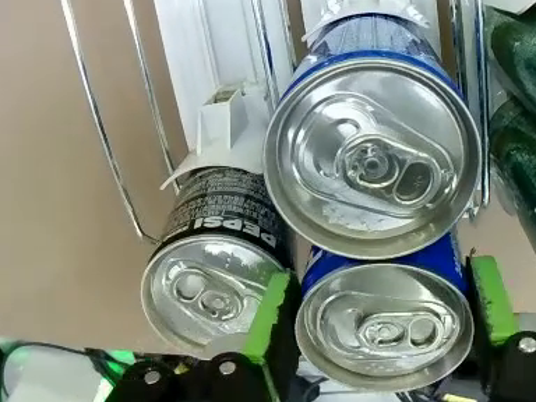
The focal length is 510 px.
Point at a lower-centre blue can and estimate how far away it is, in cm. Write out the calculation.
Position in the image: (381, 325)
Edges: (296, 325), (469, 308)
Apparent size = √((469 - 296)² + (325 - 308)²) = 174 px
True size ≈ 4.6 cm
Depth = focal length · true size / apparent size = 510 · 4.6 / 174 = 13.5 cm
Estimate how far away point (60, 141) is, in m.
0.275
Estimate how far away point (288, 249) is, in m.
0.178
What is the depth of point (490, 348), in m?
0.106
